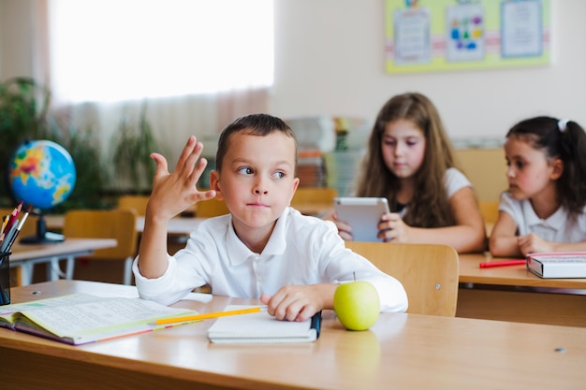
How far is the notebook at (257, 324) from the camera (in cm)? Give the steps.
Opposite edges: (207, 329), (320, 329)
True size parallel to the image plane ~ 17.6 cm
Size in pixels = 320 - 207 = 113 px
Focal length ~ 650 px
Distance = focal length * true size / size in pixels = 650 * 17.6 / 113 = 101.2 cm
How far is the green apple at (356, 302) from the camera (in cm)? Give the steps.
Opposite edges: (356, 281), (356, 330)
True size parallel to the image plane ~ 8.2 cm
Size in pixels = 330 - 281 = 49 px
Distance = focal length * true size / size in pixels = 650 * 8.2 / 49 = 108.8 cm
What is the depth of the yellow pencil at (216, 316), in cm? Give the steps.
Opposite edges: (155, 322), (263, 308)
True size parallel to the image plane ~ 19.6 cm
Size in pixels = sqrt((263 - 155)**2 + (322 - 308)**2) = 109 px
Distance = focal length * true size / size in pixels = 650 * 19.6 / 109 = 116.9 cm
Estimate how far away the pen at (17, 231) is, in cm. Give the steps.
Opposite edges: (26, 211), (4, 252)
True size parallel to the image plane ~ 9.7 cm
Size in pixels = sqrt((26 - 4)**2 + (252 - 211)**2) = 47 px
Distance = focal length * true size / size in pixels = 650 * 9.7 / 47 = 134.1 cm
